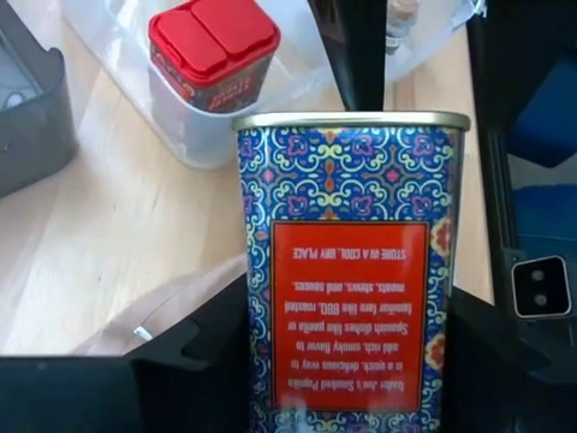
Between the spice tin at (350, 265) and the red-capped jar at (213, 48), the one that comes first in depth is the spice tin.
Between the point at (200, 90) and the point at (470, 354), the one that comes first in depth is the point at (470, 354).
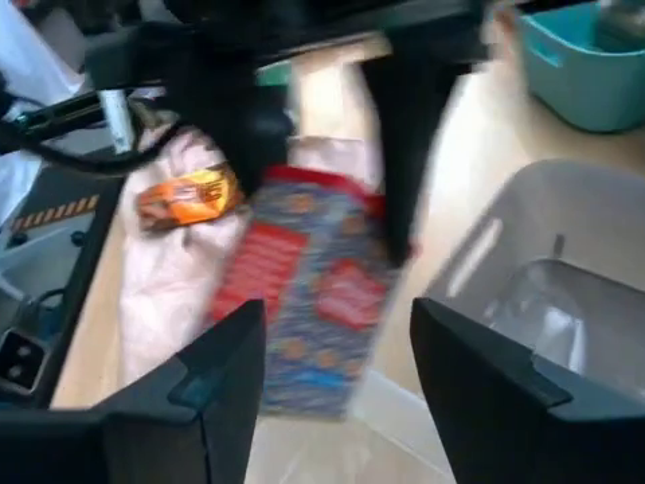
Between the point at (246, 49) and the point at (527, 242), the one that comes first in depth is the point at (246, 49).
Between the tin at (313, 296) and the point at (620, 283), the one that comes first in depth is the tin at (313, 296).
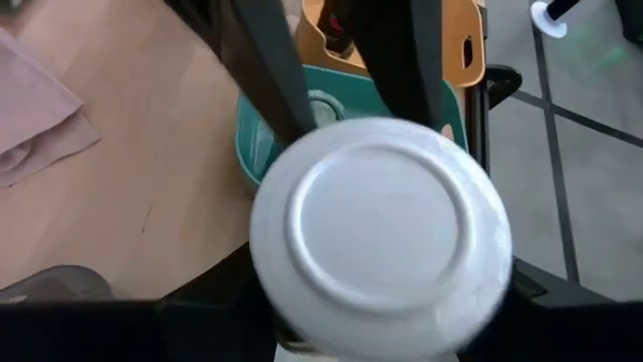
Between the point at (127, 16) and the point at (171, 259), the one that comes first in depth is the point at (171, 259).
Between the point at (551, 247) and the point at (305, 28), the one that comes first in depth is the point at (305, 28).
